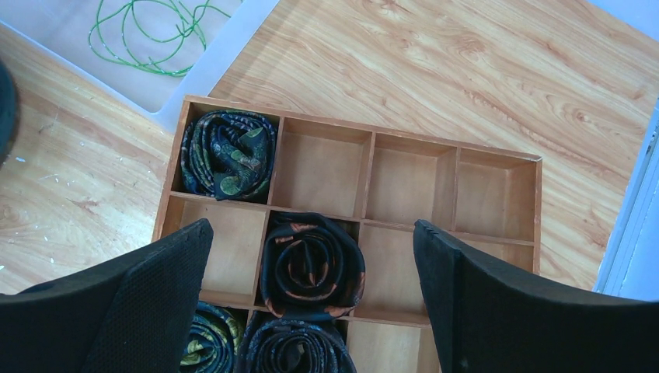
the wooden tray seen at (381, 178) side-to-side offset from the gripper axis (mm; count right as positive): 62
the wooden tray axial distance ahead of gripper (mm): 150
